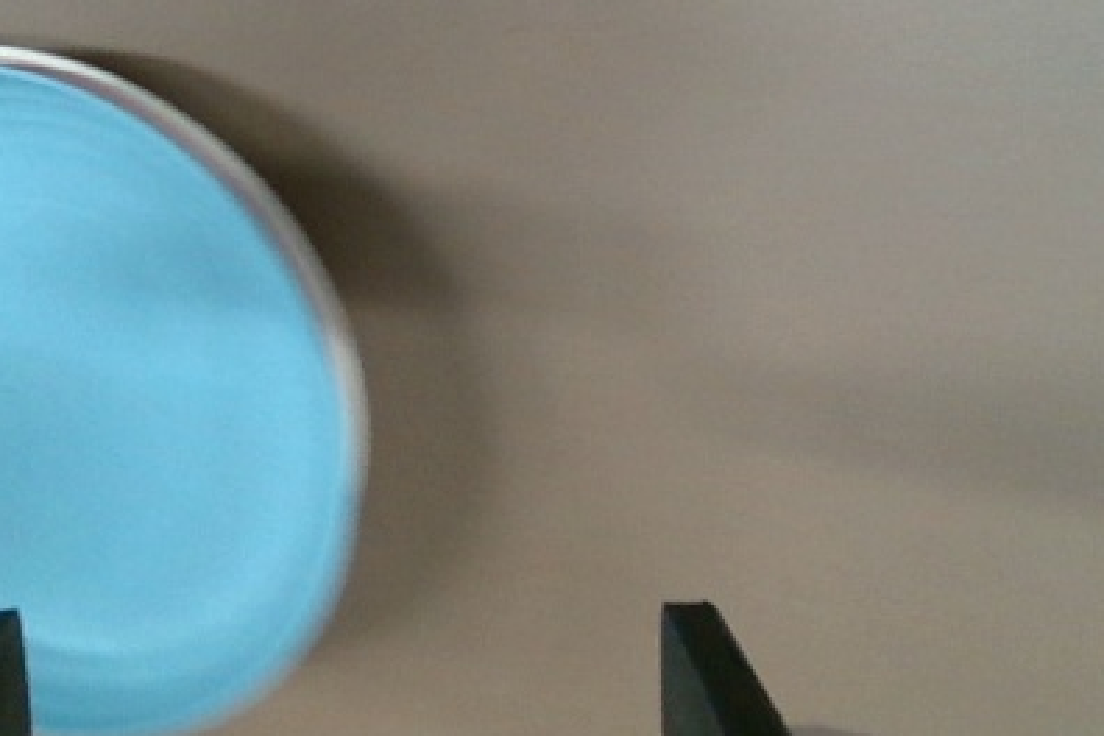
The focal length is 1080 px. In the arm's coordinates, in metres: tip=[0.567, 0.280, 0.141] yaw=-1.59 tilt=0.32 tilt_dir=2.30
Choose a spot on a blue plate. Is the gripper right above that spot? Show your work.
Blue plate: at (26, 361)
Going straight down, the gripper lands at: (499, 271)
Error right in the image ≈ -0.139 m
Error up in the image ≈ -0.031 m
Image right, in the arm's axes = (cos(yaw), sin(yaw)) = (cos(-1.59), sin(-1.59)) = (-0.019, -1.000)
Image up, in the arm's axes = (-sin(yaw), cos(yaw)) = (1.000, -0.019)
Move = error right * image right + error up * image up = -0.139 * (-0.019, -1.000) + (-0.031) * (1.000, -0.019) = (-0.028, 0.140) m
Goal = tip + move = (0.567, 0.280) + (-0.028, 0.140) = (0.539, 0.420) m
Distance to move = sqrt((-0.028)^2 + 0.140^2) = 0.143 m
Lined up (within 0.02 m)? 0.143 >= 0.02, so no
